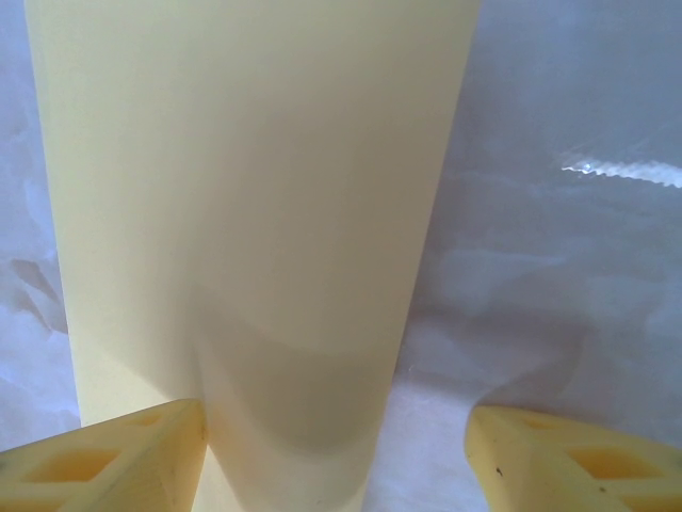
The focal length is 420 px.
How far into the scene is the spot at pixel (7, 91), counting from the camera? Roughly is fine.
9 cm.
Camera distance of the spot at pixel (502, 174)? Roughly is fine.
7 cm.
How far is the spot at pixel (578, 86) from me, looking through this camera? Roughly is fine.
7 cm.
